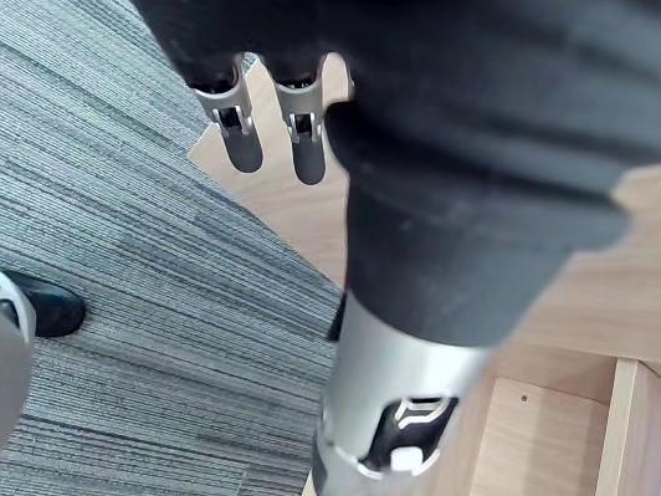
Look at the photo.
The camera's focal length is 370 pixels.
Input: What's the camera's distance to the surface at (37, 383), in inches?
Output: The surface at (37, 383) sits about 19.3 inches away.
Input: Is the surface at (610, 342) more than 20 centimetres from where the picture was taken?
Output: Yes.
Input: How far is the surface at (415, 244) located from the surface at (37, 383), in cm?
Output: Just about 60.5 centimetres.
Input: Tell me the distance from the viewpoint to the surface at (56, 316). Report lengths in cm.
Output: Depth: 48.0 centimetres.
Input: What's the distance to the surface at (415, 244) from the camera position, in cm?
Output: About 4.5 centimetres from the camera.
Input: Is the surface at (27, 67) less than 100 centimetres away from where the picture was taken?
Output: Yes.
